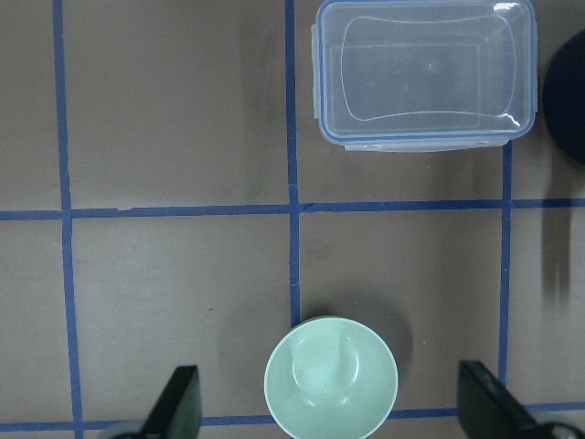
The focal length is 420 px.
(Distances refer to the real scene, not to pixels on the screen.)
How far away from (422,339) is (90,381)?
0.38 m

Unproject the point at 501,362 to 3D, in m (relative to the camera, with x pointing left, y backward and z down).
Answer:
(-0.235, -0.486, 0.169)

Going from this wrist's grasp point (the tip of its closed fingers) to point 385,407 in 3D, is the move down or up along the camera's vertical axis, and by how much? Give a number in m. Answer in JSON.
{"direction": "down", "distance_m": 0.137}

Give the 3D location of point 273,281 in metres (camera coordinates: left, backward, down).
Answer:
(0.027, -0.469, 0.072)

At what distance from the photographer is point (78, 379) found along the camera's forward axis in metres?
0.47

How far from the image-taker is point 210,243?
46.3 centimetres

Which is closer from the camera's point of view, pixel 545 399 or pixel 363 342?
pixel 363 342

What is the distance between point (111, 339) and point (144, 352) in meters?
0.04

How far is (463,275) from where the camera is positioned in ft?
1.56

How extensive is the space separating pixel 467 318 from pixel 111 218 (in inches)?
16.23

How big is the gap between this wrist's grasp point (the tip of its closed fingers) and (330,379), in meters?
0.34

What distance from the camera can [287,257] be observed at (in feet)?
1.53

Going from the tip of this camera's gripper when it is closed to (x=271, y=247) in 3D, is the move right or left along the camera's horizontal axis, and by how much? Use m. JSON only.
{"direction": "left", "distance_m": 0.040}

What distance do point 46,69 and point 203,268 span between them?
0.879 ft

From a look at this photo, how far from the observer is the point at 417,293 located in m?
0.48

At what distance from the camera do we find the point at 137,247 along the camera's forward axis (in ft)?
1.51

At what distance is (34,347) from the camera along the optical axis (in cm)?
46.4

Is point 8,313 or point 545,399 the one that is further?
point 545,399

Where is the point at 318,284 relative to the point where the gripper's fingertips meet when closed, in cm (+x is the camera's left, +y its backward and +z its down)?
(-1.2, -31.2, 1.6)

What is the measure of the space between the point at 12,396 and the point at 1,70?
35.6 cm

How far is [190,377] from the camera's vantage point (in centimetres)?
13.5

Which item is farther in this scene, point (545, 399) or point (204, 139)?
point (545, 399)

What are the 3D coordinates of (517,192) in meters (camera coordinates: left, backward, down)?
(-0.246, -0.471, -0.027)

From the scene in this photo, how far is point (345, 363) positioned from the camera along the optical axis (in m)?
0.47

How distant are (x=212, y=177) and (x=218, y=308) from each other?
0.475 feet
